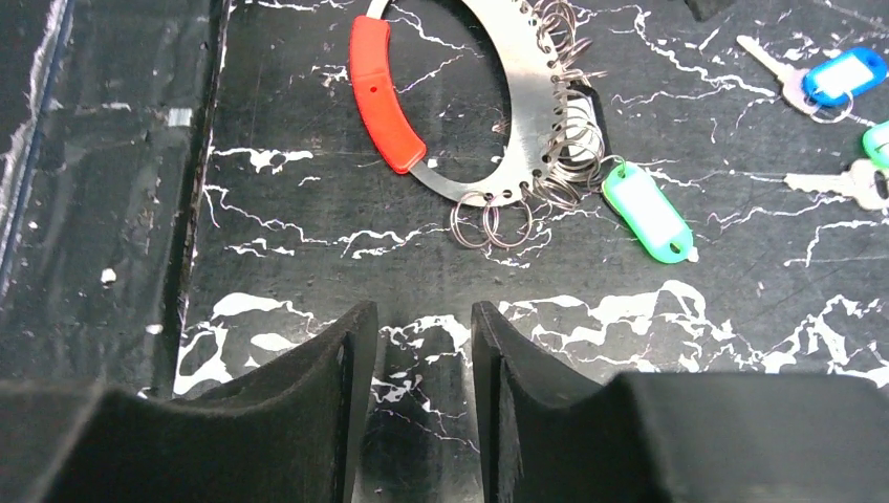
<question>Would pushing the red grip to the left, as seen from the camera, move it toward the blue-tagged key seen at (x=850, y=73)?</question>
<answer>no</answer>
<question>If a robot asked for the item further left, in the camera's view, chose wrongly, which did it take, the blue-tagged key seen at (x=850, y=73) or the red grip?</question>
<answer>the blue-tagged key</answer>
